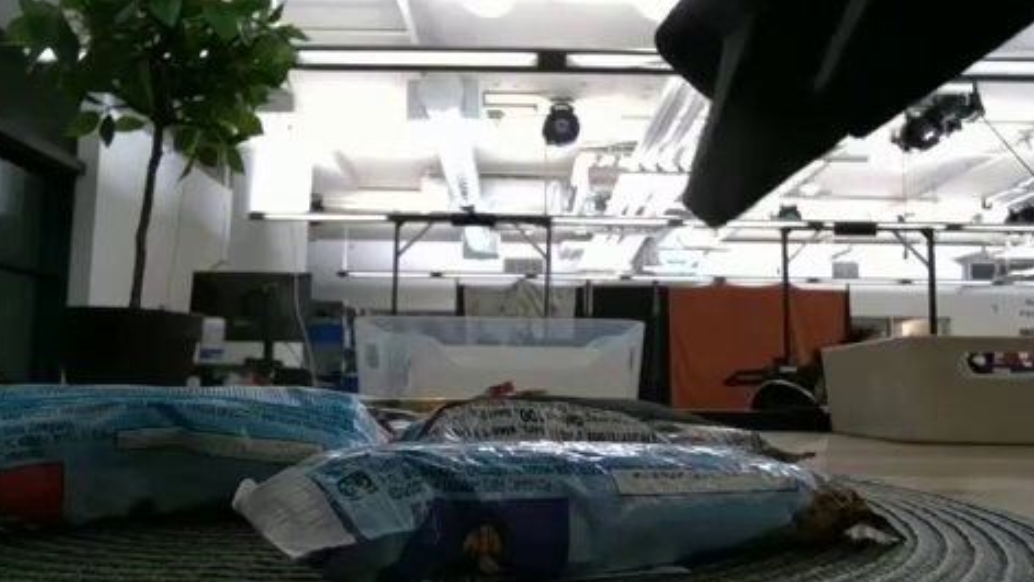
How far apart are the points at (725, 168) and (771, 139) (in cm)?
1.5
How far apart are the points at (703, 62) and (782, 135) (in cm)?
8.6
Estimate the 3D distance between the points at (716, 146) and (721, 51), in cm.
9.9
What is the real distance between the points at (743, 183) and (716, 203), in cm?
0.8
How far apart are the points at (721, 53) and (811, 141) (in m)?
0.087
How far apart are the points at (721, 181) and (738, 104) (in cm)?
2.1
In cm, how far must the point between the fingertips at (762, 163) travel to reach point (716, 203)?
2.1
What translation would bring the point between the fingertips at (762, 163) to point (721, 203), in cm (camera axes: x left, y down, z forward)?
0.2, 0.4, 2.0
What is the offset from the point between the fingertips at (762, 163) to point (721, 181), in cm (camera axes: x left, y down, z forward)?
0.2, -0.1, 2.1
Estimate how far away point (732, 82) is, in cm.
16.9
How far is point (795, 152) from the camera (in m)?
0.168
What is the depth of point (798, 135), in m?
0.169
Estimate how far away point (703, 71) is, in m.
0.242
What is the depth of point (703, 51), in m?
0.242
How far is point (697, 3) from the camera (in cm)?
20.3
